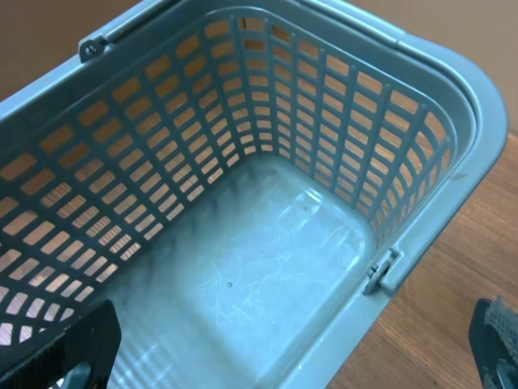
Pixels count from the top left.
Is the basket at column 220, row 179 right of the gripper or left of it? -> Left
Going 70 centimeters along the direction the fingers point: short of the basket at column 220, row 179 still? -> No
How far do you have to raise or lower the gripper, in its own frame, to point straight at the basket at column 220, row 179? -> Down: 12.6 centimeters
